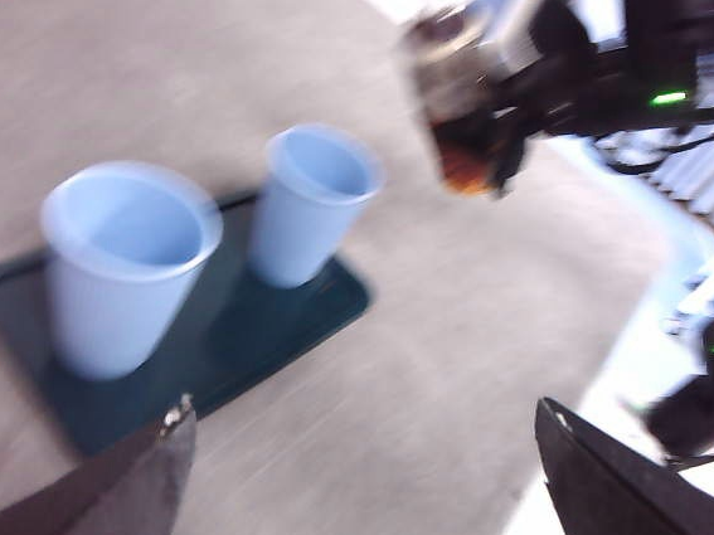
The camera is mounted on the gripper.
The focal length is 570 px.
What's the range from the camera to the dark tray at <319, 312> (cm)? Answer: 48.8 centimetres
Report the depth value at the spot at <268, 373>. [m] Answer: 0.423 metres
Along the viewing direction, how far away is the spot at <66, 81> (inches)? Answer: 22.6 inches
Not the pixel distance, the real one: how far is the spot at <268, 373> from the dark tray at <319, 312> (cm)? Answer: 8.3 centimetres
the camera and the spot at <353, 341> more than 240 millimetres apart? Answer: Yep
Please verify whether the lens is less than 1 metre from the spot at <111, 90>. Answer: Yep
